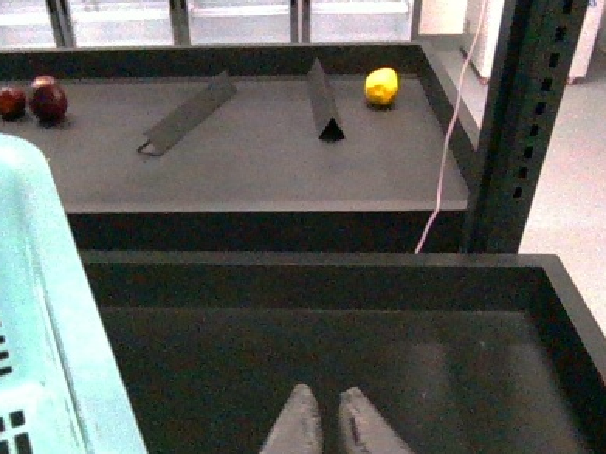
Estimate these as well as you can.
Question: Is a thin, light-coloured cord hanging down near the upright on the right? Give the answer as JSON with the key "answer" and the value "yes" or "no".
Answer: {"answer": "yes"}

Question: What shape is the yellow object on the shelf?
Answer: It is roundish, a bit like a lemon or a small ball.

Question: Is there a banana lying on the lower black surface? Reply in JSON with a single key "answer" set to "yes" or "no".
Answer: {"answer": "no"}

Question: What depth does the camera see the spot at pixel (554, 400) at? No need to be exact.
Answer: 26 inches

